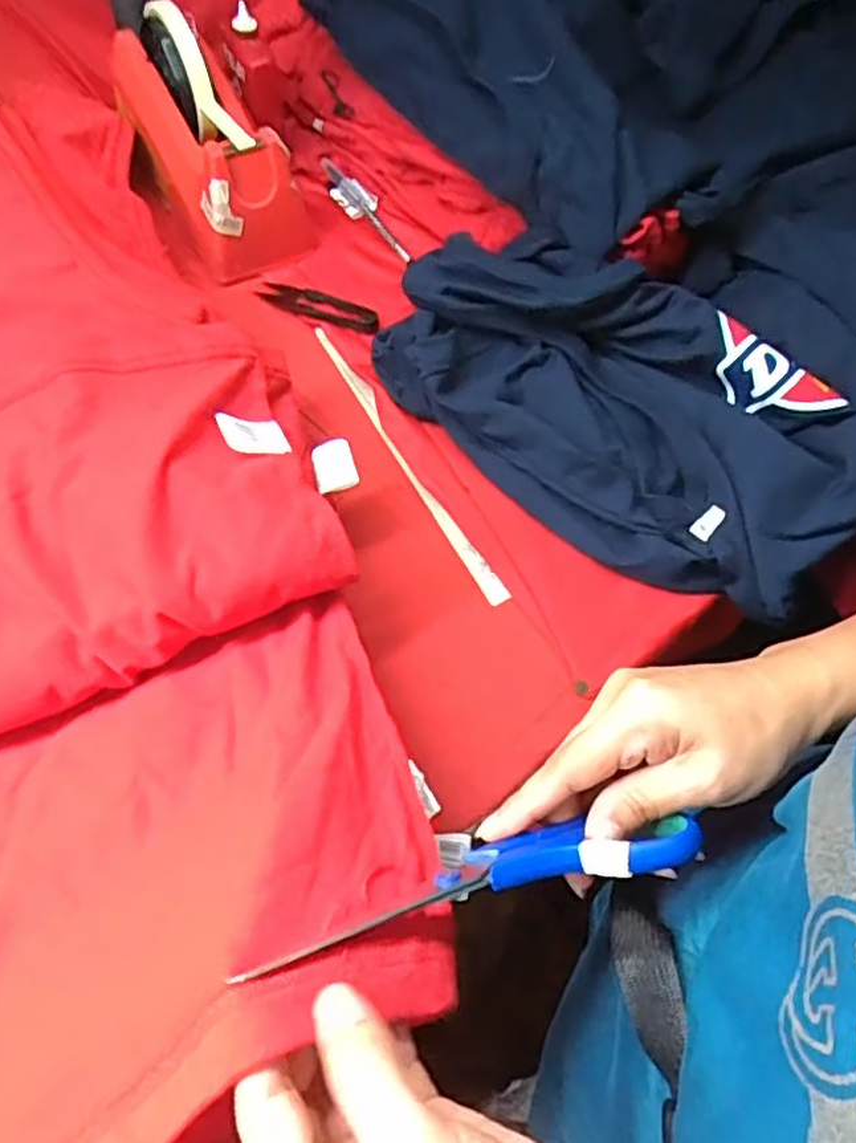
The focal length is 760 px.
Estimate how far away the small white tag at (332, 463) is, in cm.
43.0
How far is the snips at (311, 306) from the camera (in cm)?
55.2
